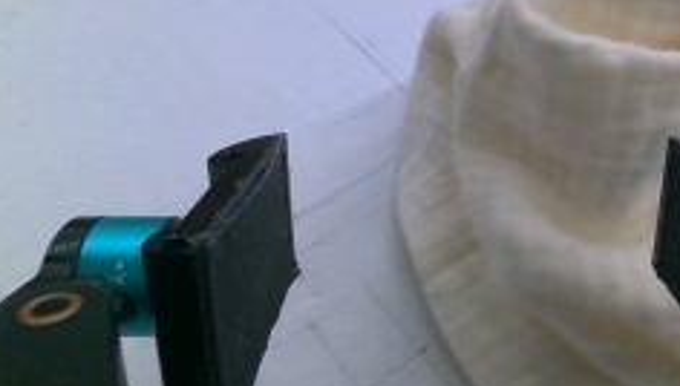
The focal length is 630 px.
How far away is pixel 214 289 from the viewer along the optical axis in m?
0.073

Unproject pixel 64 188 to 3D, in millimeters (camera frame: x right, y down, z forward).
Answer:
(-83, -2, 201)

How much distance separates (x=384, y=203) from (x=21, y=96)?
0.423 feet

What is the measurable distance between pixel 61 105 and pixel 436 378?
0.154 meters

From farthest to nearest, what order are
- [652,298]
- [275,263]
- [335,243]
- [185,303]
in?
[335,243] → [652,298] → [275,263] → [185,303]

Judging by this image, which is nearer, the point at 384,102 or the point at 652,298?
the point at 652,298

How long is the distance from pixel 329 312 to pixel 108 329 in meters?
0.116

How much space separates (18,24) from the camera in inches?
9.75

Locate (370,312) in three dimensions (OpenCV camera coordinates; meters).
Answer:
(0.009, 0.033, 0.179)

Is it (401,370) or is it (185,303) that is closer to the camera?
(185,303)

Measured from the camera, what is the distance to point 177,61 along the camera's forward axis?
240 mm

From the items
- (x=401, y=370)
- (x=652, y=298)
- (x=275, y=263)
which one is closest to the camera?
(x=275, y=263)

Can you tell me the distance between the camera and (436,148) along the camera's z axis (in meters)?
0.196

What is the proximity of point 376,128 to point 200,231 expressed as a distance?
6.12 inches

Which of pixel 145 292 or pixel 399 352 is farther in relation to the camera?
pixel 399 352

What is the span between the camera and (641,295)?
125 mm

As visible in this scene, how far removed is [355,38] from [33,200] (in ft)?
0.428

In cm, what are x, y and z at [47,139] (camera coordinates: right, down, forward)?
(-9.3, -1.8, 21.3)

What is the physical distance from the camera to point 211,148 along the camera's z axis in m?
0.214

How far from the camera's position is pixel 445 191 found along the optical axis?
0.189 meters

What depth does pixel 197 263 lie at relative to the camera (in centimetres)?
7.2

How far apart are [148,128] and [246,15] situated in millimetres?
71

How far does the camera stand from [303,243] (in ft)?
0.633
